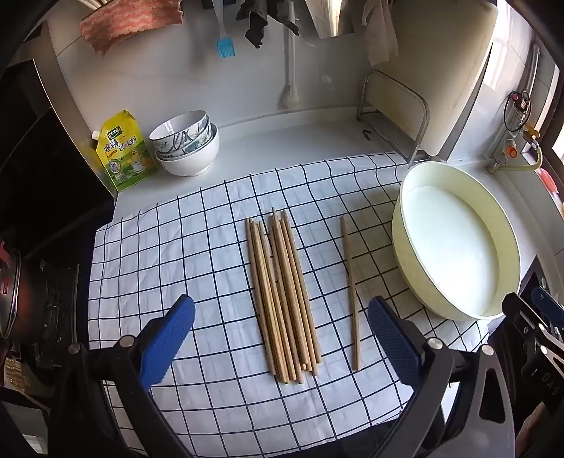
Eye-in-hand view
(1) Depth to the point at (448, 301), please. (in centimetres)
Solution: around 18.9 cm
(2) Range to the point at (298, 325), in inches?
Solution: around 10.1 in
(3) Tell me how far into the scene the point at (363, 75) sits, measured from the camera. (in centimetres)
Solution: around 40.1 cm
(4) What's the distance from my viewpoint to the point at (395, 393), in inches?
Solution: around 7.8 in
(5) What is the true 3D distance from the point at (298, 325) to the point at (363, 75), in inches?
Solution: around 22.3 in
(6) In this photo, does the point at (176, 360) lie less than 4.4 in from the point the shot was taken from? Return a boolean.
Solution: false
